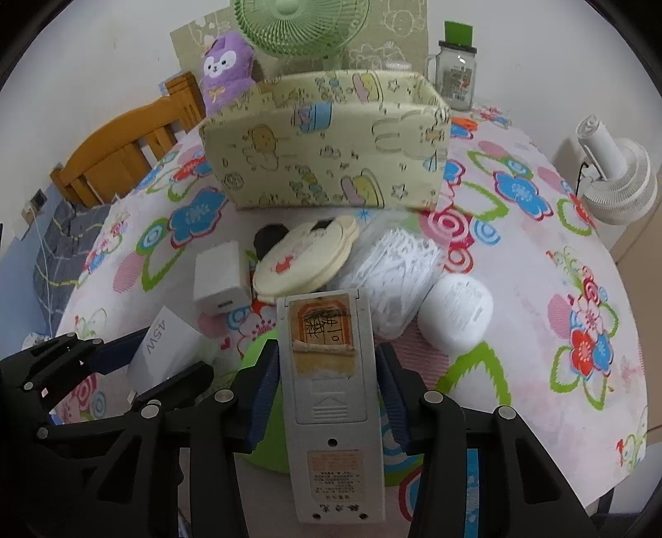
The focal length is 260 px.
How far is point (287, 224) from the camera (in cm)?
22.3
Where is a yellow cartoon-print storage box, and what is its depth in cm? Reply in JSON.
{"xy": [332, 137], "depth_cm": 15.9}
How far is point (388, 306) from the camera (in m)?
0.15
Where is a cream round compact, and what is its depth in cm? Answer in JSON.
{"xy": [309, 256], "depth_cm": 15.7}
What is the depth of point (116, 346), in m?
0.11
